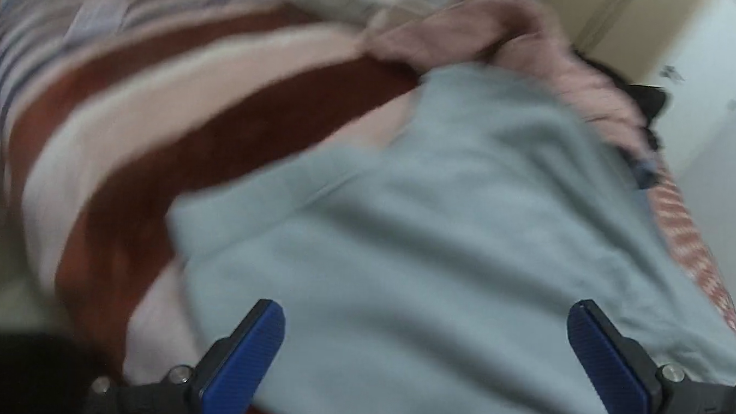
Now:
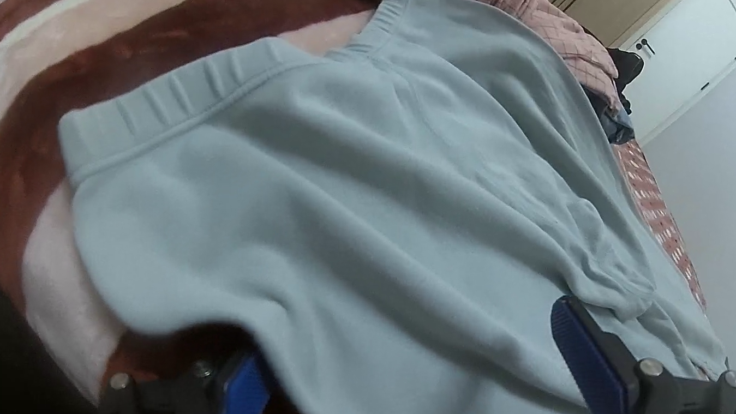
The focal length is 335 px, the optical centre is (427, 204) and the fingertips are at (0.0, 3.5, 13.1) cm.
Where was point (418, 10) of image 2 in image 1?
[459, 90]
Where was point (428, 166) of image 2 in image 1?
[477, 240]
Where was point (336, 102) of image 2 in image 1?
[400, 188]
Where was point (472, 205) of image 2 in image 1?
[517, 273]
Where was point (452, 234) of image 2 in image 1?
[500, 297]
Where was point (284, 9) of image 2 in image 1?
[342, 98]
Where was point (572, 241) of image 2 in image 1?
[605, 293]
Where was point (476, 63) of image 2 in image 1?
[512, 137]
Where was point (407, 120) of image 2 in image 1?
[458, 198]
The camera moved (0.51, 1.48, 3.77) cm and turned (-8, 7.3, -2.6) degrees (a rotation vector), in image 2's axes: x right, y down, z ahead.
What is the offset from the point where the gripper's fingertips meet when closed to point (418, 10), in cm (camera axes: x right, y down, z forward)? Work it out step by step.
Match in image 1: (459, 90)
Lens distortion: too large to triangulate
Estimated depth: about 25.8 cm
Right of the camera: about -0.8 cm
Down from the camera: about -17.0 cm
Offset = (right, down, depth) - fingertips = (-0.8, -17.0, 25.8) - (0.0, 3.5, 13.1) = (-0.8, -20.5, 12.7) cm
Would closing now pinch that exact spot? no
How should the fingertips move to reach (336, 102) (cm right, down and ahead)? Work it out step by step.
Match in image 1: (400, 188)
Lens distortion: too large to triangulate
Estimated depth: about 13.8 cm
Right of the camera: about -4.0 cm
Down from the camera: about -4.5 cm
Offset = (right, down, depth) - fingertips = (-4.0, -4.5, 13.8) - (0.0, 3.5, 13.1) = (-4.0, -8.0, 0.7) cm
Would closing now pinch that exact spot? no
